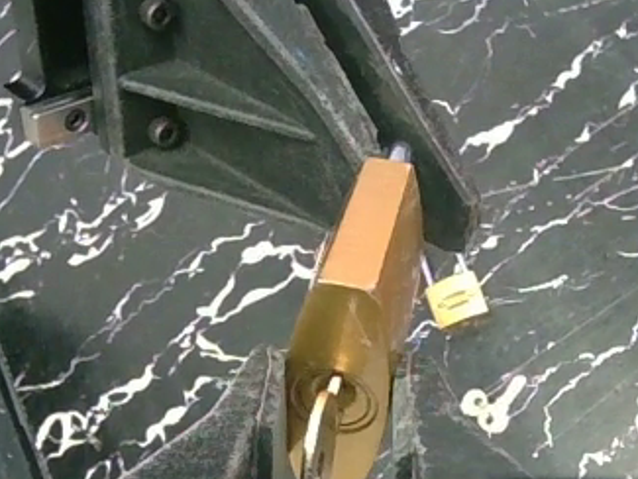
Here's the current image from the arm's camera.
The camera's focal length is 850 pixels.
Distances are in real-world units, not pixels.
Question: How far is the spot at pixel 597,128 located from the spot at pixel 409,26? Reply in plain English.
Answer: distance from the spot at pixel 597,128 to the spot at pixel 409,26 is roughly 14.7 cm

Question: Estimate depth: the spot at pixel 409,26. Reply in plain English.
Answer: The range from the camera to the spot at pixel 409,26 is 55.9 cm.

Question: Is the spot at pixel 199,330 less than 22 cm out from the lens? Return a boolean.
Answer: False

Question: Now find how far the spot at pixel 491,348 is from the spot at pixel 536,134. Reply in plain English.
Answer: The straight-line distance between the spot at pixel 536,134 and the spot at pixel 491,348 is 13.2 cm.

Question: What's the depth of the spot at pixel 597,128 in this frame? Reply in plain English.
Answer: Relative to the camera, the spot at pixel 597,128 sits at a depth of 48.4 cm.

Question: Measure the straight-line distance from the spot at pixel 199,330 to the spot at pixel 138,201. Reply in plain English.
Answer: The segment joining the spot at pixel 199,330 and the spot at pixel 138,201 has a length of 10.9 cm.

